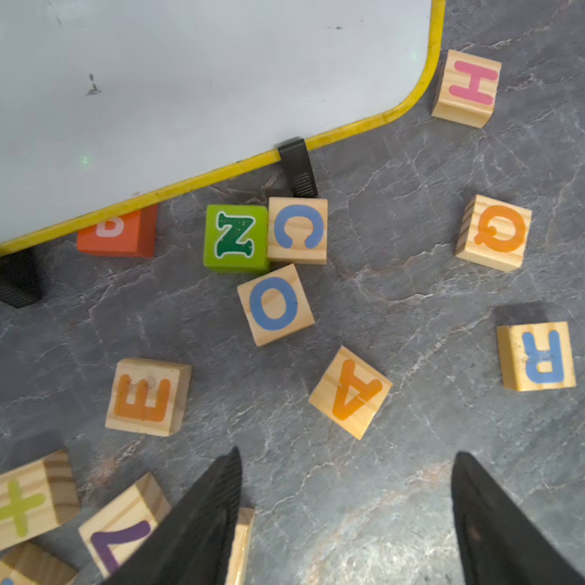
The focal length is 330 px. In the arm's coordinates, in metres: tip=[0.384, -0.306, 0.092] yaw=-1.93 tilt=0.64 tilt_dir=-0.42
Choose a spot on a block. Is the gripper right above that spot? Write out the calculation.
Block: at (349, 393)
Spot straight below the gripper: (329, 420)
Error right in the picture ≈ 0.009 m
Error up in the picture ≈ 0.015 m
Picture right, in the arm's axes = (cos(yaw), sin(yaw)) = (cos(-1.93), sin(-1.93)) = (-0.352, -0.936)
Picture up, in the arm's axes = (-sin(yaw), cos(yaw)) = (0.936, -0.352)
Move = error right × picture right + error up × picture up = 0.009 × (-0.352, -0.936) + 0.015 × (0.936, -0.352) = (0.011, -0.014) m
New position = tip + move = (0.384, -0.306) + (0.011, -0.014) = (0.395, -0.320) m
Distance to move = √(0.011² + (-0.014)²) = 0.018 m
Lined up (within 0.02 m)? 0.018 < 0.02, so yes
